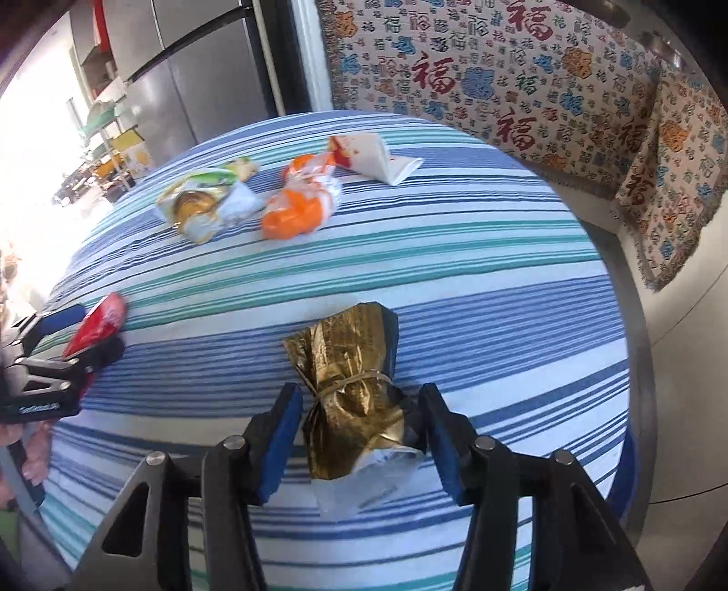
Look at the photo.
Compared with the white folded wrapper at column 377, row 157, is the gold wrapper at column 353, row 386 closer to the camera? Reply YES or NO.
YES
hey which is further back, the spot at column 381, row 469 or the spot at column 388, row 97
the spot at column 388, row 97
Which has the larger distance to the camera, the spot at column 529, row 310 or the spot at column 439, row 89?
the spot at column 439, row 89
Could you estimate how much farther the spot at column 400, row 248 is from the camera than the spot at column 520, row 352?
about 4.7 cm
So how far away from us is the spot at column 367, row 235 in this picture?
about 19.2 cm
